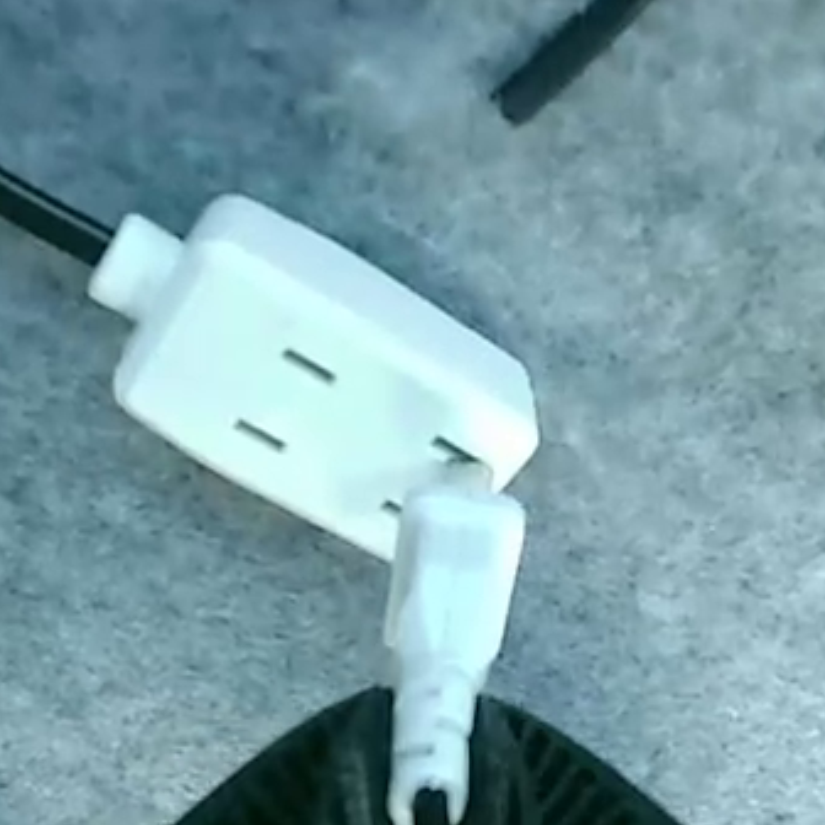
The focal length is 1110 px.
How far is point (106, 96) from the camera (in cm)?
14.7
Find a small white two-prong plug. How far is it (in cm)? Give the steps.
Location: (450, 583)
Edge pixels: (391, 651), (487, 670)
Size in pixels = √((487 − 391)² + (670 − 651)²) = 98 px
Real size ≈ 1.1 cm
Distance = focal length × real size ÷ size in pixels = 1110 × 1.1 ÷ 98 = 12.5 cm
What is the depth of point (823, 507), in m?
0.179
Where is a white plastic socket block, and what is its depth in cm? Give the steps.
Location: (322, 403)
Edge pixels: (106, 253), (443, 460)
Size in pixels = √((443 − 106)² + (460 − 253)²) = 395 px
Real size ≈ 5.2 cm
Distance = focal length × real size ÷ size in pixels = 1110 × 5.2 ÷ 395 = 14.6 cm
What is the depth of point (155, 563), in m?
0.187
